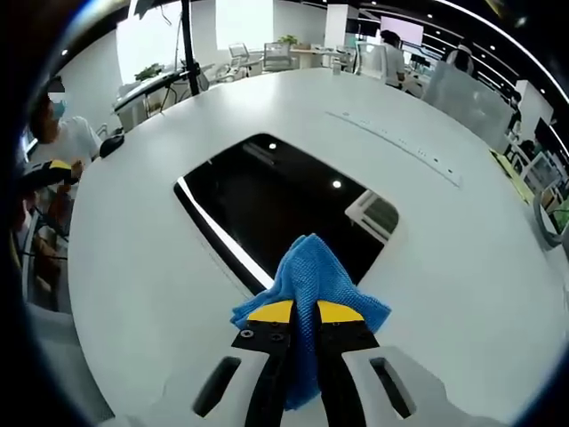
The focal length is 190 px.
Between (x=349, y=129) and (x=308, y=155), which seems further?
(x=349, y=129)

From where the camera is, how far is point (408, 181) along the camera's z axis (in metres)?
0.23

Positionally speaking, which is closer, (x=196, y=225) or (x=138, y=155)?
(x=196, y=225)

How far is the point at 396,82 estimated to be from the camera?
1.42m

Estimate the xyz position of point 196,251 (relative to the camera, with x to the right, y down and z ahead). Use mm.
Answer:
(-96, 34, 164)

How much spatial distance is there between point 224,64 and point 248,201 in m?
4.69

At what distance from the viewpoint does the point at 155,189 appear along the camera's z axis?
21.4 cm

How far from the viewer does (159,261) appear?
6.08 inches

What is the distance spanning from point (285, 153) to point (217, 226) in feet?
0.44

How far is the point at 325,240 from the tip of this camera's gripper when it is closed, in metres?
0.06

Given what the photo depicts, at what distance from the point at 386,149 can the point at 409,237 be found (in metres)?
0.17

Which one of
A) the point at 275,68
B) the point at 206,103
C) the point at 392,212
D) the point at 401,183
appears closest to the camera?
the point at 392,212

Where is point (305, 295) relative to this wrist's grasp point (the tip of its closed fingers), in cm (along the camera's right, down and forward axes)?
(-0.4, -0.6, -1.8)

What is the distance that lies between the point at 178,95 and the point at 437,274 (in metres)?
1.24

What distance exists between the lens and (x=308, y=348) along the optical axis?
0.09m

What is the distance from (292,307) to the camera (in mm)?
99

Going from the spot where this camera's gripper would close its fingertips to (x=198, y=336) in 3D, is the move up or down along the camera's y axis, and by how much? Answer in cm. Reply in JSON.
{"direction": "down", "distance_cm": 4.4}

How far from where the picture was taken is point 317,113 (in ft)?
1.13

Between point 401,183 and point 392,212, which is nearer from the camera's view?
point 392,212

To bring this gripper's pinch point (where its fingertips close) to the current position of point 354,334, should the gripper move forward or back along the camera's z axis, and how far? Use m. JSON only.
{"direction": "back", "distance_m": 0.057}

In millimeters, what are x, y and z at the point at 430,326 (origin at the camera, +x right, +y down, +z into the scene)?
(129, 103, 119)

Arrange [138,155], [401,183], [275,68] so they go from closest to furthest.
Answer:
1. [401,183]
2. [138,155]
3. [275,68]

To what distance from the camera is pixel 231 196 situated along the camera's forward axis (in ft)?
0.65

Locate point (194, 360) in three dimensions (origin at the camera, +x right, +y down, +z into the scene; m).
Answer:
(-0.082, 0.119, 0.104)

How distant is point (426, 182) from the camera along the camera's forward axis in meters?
0.23

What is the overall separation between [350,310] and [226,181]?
19.0 cm

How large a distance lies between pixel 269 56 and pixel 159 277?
144.15 inches
